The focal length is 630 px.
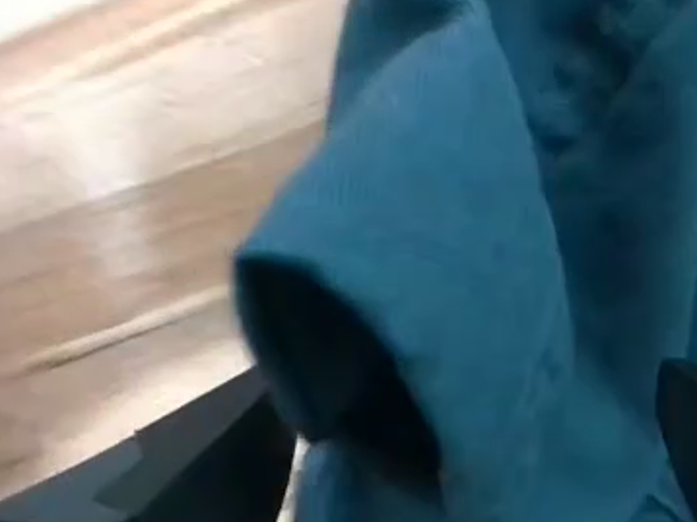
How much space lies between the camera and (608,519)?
111 millimetres

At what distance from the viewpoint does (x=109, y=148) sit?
132 mm

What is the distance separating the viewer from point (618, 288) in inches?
4.28

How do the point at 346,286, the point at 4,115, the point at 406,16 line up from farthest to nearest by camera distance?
the point at 4,115 > the point at 406,16 > the point at 346,286

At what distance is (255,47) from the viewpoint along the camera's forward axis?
0.416 ft

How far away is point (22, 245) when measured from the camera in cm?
13.8

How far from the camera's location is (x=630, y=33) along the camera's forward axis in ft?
0.333

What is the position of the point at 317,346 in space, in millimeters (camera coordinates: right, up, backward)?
(-3, -10, -77)

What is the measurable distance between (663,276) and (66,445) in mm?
134

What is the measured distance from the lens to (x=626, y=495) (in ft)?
0.365

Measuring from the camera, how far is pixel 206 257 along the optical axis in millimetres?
139

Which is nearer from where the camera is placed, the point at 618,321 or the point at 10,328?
the point at 618,321

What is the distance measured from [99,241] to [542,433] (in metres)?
0.097

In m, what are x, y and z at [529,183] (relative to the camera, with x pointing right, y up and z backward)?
(0.026, 0.011, -0.089)

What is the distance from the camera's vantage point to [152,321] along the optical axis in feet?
0.468

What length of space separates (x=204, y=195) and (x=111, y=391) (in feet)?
0.165

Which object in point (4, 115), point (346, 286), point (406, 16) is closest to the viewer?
point (346, 286)

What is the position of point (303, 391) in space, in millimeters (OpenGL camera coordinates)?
(-5, -16, -78)

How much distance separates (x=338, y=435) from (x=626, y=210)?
6.3cm

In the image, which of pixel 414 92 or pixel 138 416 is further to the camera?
pixel 138 416

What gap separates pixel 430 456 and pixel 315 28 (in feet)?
0.276

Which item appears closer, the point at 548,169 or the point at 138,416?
the point at 548,169

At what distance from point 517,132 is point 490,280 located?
0.91 inches
